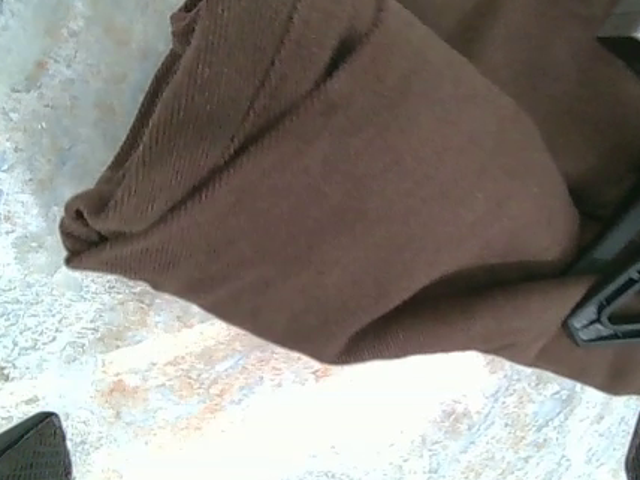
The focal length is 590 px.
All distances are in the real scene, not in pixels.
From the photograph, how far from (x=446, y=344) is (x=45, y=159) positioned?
0.507 ft

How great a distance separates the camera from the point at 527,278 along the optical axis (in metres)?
0.222

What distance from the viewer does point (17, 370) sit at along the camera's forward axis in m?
0.206

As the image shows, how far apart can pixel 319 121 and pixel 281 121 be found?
0.011m

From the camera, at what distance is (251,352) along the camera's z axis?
23.7cm

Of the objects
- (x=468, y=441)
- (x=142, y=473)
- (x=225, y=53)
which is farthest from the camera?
(x=468, y=441)

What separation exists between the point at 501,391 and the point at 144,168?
21.6 centimetres

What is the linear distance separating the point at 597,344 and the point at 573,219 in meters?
0.051

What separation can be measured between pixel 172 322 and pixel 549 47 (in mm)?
197

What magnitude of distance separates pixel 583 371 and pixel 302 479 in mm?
131

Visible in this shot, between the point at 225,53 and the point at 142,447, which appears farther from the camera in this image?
the point at 142,447

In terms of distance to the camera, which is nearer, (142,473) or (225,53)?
(225,53)

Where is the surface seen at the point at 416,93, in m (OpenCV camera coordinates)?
(0.028, -0.042, 0.166)

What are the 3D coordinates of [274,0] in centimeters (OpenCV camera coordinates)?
(-1.1, -5.8, 14.2)

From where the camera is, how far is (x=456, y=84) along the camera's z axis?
0.571ft

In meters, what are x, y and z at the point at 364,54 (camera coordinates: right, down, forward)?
(0.012, -0.049, 0.154)

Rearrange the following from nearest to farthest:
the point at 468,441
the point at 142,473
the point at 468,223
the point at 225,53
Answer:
the point at 225,53, the point at 468,223, the point at 142,473, the point at 468,441

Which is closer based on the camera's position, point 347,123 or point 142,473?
point 347,123

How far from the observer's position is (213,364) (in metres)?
0.232

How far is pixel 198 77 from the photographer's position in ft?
0.470

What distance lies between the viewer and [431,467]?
27.9 centimetres

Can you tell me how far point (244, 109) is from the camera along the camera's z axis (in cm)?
14.8

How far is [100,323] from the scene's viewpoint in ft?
0.704
